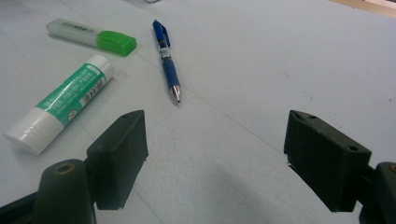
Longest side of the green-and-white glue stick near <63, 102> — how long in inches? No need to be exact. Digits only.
4
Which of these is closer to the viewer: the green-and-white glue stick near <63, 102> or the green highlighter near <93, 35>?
green-and-white glue stick
